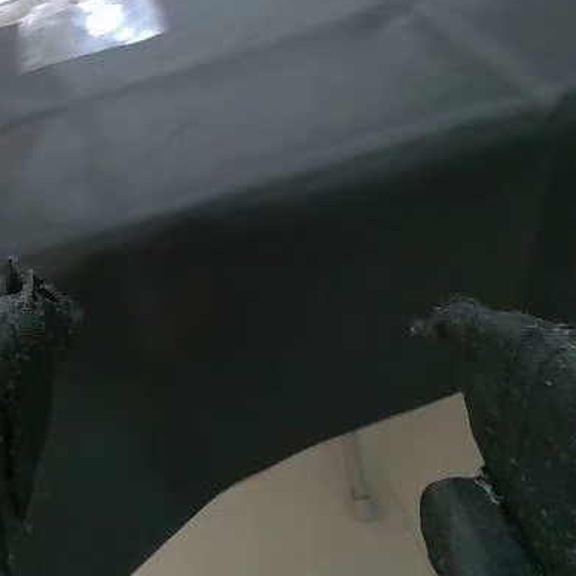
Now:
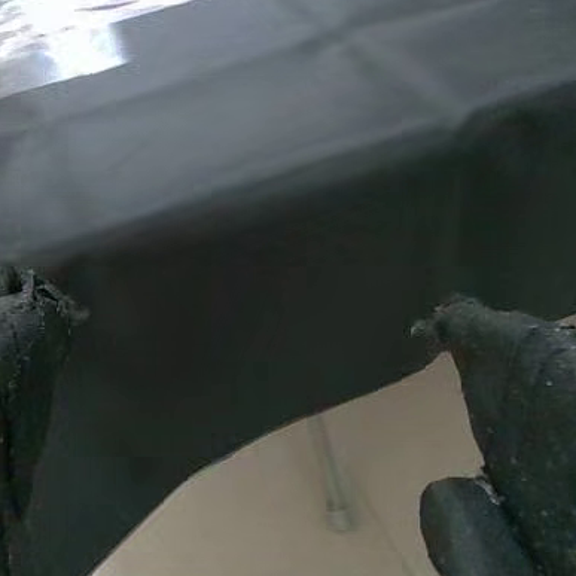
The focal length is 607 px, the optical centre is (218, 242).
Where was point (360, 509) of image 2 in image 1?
[384, 499]
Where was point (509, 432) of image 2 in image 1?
on the gripper
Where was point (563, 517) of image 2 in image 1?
on the gripper
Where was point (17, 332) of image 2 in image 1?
on the gripper
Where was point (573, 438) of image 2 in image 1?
on the gripper
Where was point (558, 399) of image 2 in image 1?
on the gripper
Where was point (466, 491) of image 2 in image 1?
on the gripper
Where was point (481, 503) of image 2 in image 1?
on the gripper
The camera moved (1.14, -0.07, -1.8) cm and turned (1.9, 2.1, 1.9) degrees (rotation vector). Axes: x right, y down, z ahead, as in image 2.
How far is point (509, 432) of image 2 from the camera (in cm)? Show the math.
In image 1: it moves with the camera, so can't triangulate
Estimated depth ≈ 8.3 cm
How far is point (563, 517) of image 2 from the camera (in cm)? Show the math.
In image 1: it moves with the camera, so can't triangulate
Estimated depth ≈ 7.0 cm
